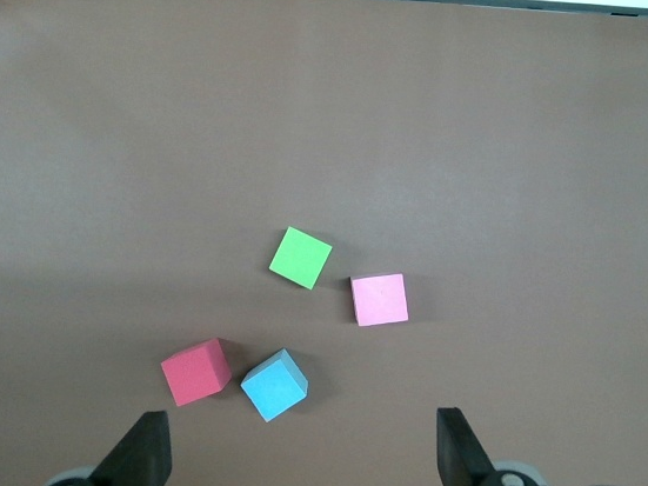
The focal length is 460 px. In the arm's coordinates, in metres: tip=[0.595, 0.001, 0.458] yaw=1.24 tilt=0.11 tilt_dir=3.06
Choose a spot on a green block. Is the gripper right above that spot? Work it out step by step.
Green block: pixel (301, 254)
Where the gripper would land: (333, 291)
Error right in the picture ~ -0.037 m
Error up in the picture ~ 0.052 m
Picture right, in the arm's axes = (cos(yaw), sin(yaw)) = (cos(1.24), sin(1.24)) = (0.325, 0.946)
Picture up, in the arm's axes = (-sin(yaw), cos(yaw)) = (-0.946, 0.325)
Move = error right * picture right + error up * picture up = -0.037 * (0.325, 0.946) + 0.052 * (-0.946, 0.325) = (-0.061, -0.018) m
Goal = tip + move = (0.595, 0.001) + (-0.061, -0.018) = (0.534, -0.017) m
Length of the move = sqrt((-0.061)**2 + (-0.018)**2) = 0.064 m
Lined up (within 0.02 m)? 0.064 >= 0.02, so no
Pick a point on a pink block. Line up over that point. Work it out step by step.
Pink block: pixel (196, 372)
Where the gripper would land: (333, 291)
Error right in the picture ~ -0.169 m
Error up in the picture ~ -0.094 m
Picture right, in the arm's axes = (cos(yaw), sin(yaw)) = (cos(1.24), sin(1.24)) = (0.325, 0.946)
Picture up, in the arm's axes = (-sin(yaw), cos(yaw)) = (-0.946, 0.325)
Move = error right * picture right + error up * picture up = -0.169 * (0.325, 0.946) + (-0.094) * (-0.946, 0.325) = (0.034, -0.190) m
Goal = tip + move = (0.595, 0.001) + (0.034, -0.190) = (0.629, -0.189) m
Length of the move = sqrt(0.034**2 + (-0.190)**2) = 0.193 m
Lined up already (within 0.02 m)? 0.193 >= 0.02, so no
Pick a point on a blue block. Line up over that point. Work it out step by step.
Blue block: pixel (275, 384)
Where the gripper would land: (333, 291)
Error right in the picture ~ -0.070 m
Error up in the picture ~ -0.109 m
Picture right, in the arm's axes = (cos(yaw), sin(yaw)) = (cos(1.24), sin(1.24)) = (0.325, 0.946)
Picture up, in the arm's axes = (-sin(yaw), cos(yaw)) = (-0.946, 0.325)
Move = error right * picture right + error up * picture up = -0.070 * (0.325, 0.946) + (-0.109) * (-0.946, 0.325) = (0.080, -0.102) m
Goal = tip + move = (0.595, 0.001) + (0.080, -0.102) = (0.675, -0.101) m
Length of the move = sqrt(0.080**2 + (-0.102)**2) = 0.130 m
Lined up already (within 0.02 m)? 0.130 >= 0.02, so no
